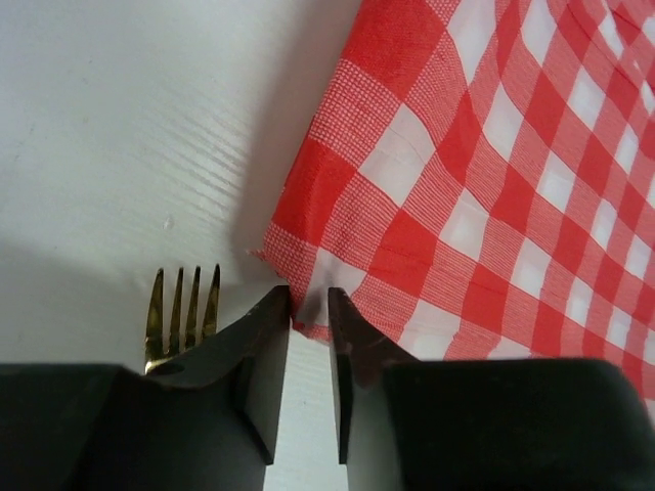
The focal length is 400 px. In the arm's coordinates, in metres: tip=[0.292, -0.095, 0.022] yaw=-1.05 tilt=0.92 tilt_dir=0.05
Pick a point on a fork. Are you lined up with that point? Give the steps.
Fork: at (176, 320)
Where the gripper would land if it went straight down: (314, 294)
Gap right in the picture: about -0.047 m
Gap up in the picture: about -0.005 m
Picture right, in the arm's axes = (cos(yaw), sin(yaw)) = (cos(-1.05), sin(-1.05)) = (0.498, -0.867)
Picture up, in the arm's axes = (-sin(yaw), cos(yaw)) = (0.867, 0.498)
Move = gap right * picture right + gap up * picture up = -0.047 * (0.498, -0.867) + (-0.005) * (0.867, 0.498) = (-0.028, 0.038) m
New position = tip + move = (0.292, -0.095) + (-0.028, 0.038) = (0.264, -0.057) m
Distance to move = sqrt((-0.028)^2 + 0.038^2) = 0.047 m
Lined up (within 0.02 m)? 0.047 >= 0.02, so no
